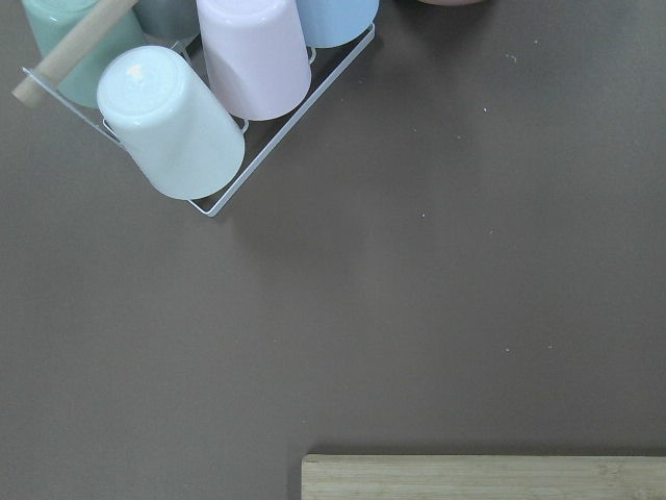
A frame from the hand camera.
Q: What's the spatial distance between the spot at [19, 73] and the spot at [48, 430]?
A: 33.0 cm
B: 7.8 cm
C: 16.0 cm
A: A
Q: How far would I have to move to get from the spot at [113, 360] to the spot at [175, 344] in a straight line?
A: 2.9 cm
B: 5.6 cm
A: B
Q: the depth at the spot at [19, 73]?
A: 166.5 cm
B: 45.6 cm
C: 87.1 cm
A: B
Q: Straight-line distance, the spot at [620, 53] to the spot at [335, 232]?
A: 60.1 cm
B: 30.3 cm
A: B
